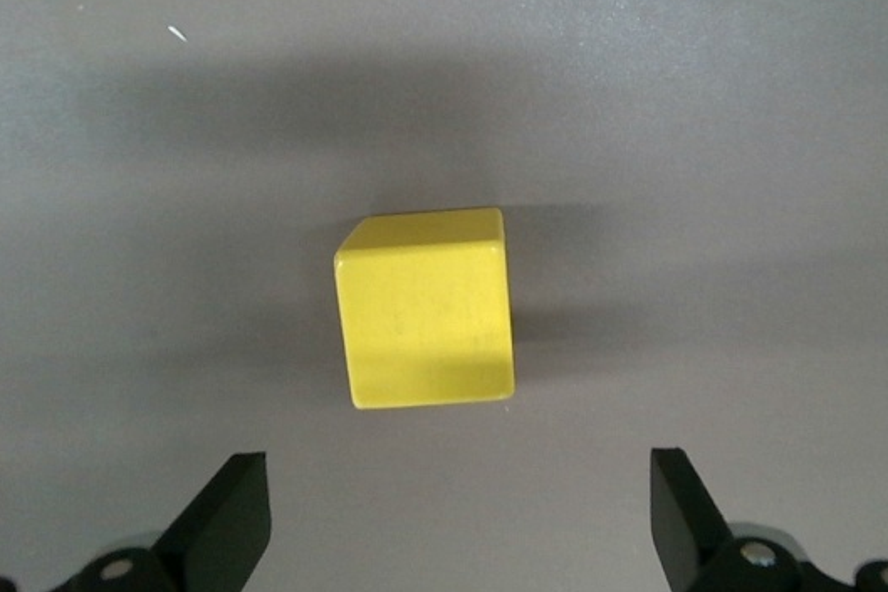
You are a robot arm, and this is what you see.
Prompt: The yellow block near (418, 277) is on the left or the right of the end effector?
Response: left

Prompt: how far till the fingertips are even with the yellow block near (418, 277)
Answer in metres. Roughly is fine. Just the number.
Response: 0.03

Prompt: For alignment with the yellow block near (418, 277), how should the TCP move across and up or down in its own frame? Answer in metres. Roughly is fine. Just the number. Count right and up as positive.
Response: (-0.01, 0.04)

